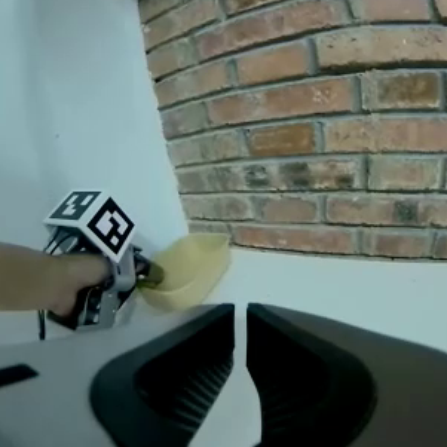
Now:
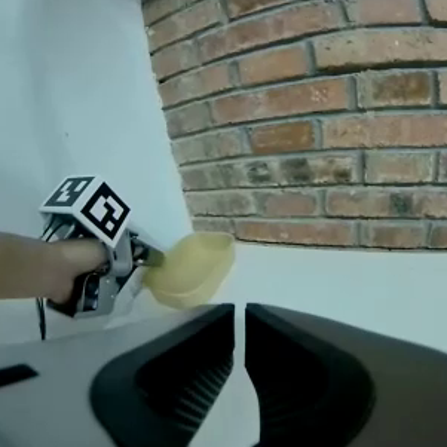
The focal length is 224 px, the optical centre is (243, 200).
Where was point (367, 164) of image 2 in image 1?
[371, 169]
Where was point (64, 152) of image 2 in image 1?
[59, 153]
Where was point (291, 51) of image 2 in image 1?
[292, 49]
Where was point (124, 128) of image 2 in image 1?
[118, 129]
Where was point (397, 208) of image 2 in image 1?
[401, 216]
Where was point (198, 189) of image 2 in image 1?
[194, 192]
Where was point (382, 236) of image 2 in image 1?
[385, 245]
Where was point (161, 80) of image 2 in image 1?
[156, 79]
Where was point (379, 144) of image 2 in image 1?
[384, 149]
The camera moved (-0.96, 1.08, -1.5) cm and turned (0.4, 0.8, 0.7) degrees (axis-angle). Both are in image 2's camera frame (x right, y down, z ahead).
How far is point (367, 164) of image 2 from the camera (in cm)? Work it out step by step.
Match in image 1: (371, 169)
Lens distortion: too large to triangulate
Depth: about 32.1 cm
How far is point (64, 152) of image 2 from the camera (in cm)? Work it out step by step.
Match in image 1: (59, 153)
Lens distortion: too large to triangulate
Depth: about 28.6 cm
